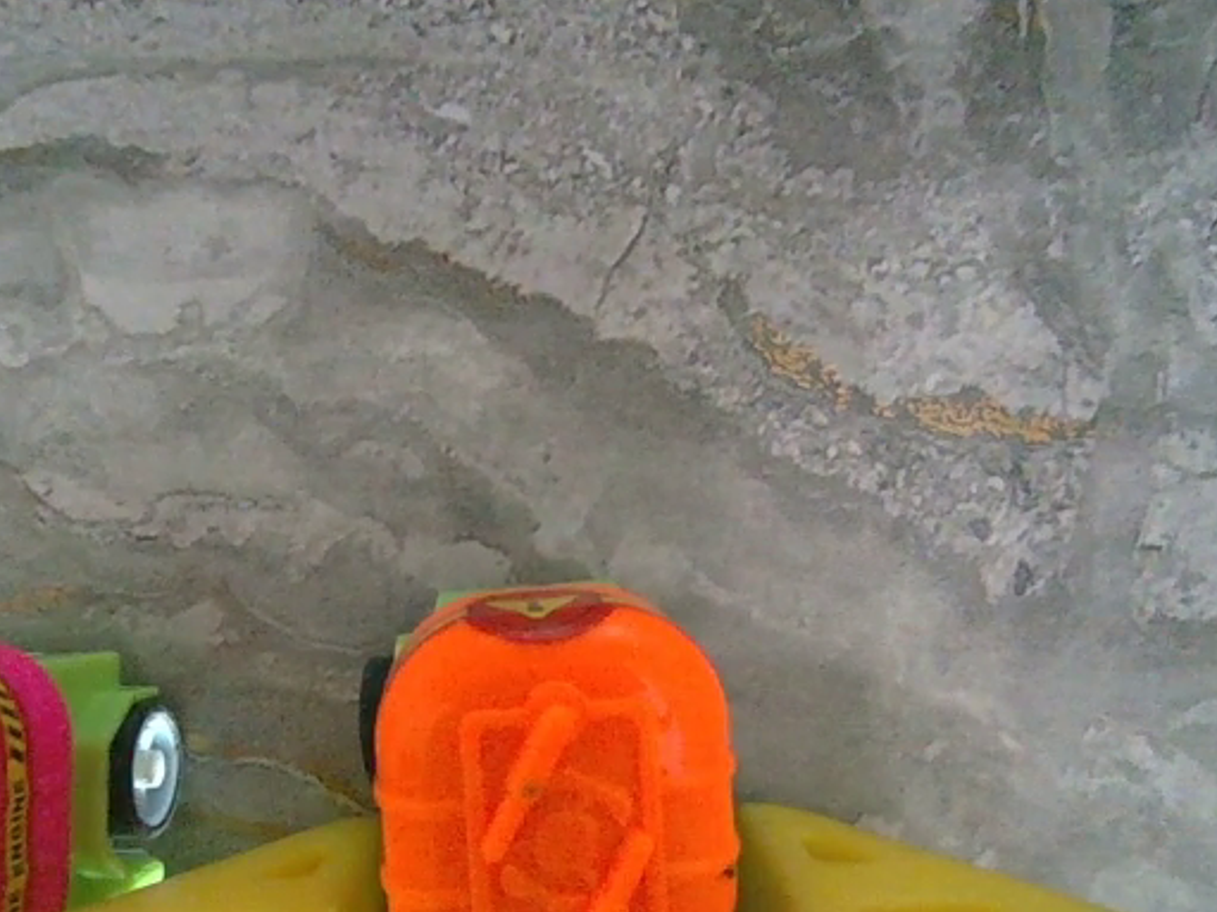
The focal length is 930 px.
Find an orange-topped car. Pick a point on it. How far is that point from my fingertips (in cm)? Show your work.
Where the fingertips would meet: at (566, 855), depth: about 9.3 cm
Orange-topped car: at (553, 825), depth: about 6.2 cm
Forward = object depth - fingertip depth = 6.2 - 9.3 = -3.1 cm
Right of the fingertips: about -0.1 cm
Down from the fingertips: about -1.4 cm
Distance = sqrt(forward^2 + right^2 + down^2) = sqrt((-3.1)^2 + (-0.1)^2 + (-1.4)^2) = 3.4 cm
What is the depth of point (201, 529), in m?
0.10
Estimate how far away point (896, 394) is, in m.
0.10
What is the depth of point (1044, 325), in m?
0.09
